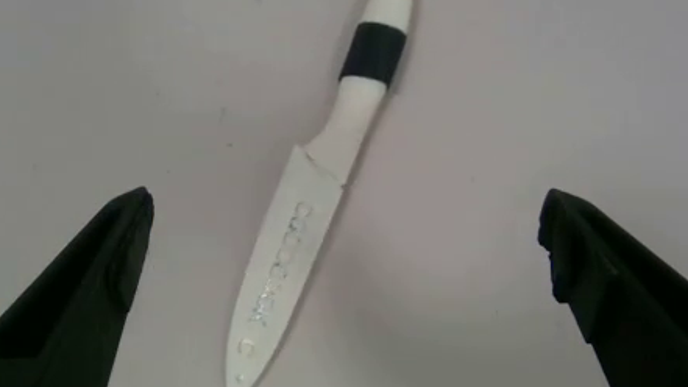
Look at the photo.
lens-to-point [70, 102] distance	9.1 inches
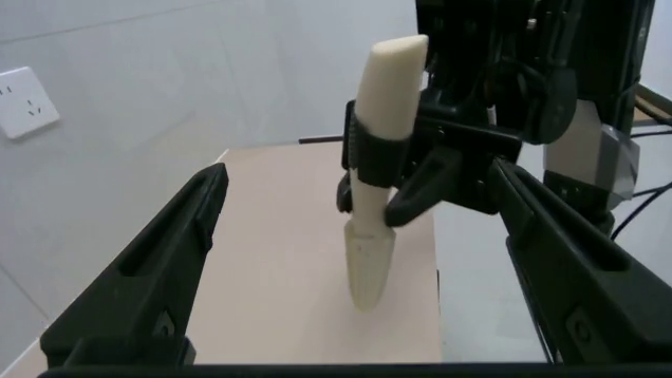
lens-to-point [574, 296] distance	3.4 inches
